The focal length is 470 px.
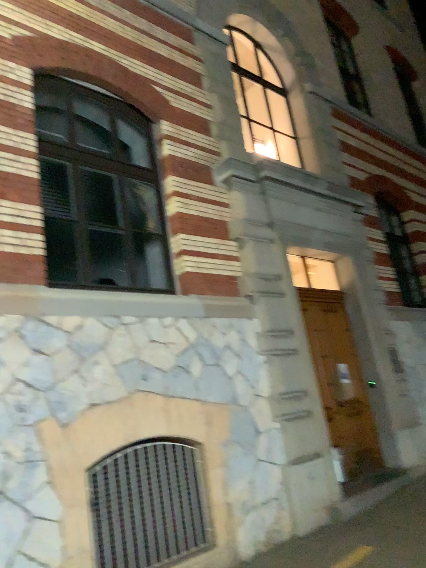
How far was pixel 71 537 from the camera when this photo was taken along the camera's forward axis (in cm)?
364

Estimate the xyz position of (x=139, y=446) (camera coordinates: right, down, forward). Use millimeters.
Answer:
(-671, 1562, 4406)

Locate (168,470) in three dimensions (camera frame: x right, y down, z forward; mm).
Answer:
(-415, 1841, 4535)

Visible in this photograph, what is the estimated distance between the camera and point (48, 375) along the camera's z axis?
155 inches

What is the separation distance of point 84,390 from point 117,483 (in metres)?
0.88

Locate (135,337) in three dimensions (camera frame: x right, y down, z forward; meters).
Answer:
(-0.76, 0.58, 4.67)

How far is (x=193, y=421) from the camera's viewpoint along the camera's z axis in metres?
4.80

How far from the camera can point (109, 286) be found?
4.76m

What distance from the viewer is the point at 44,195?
14.9 feet

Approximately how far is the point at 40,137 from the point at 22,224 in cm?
95

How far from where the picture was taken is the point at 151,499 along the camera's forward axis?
4312 mm

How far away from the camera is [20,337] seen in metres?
3.88

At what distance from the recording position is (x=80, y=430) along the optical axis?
157 inches

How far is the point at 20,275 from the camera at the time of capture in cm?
416
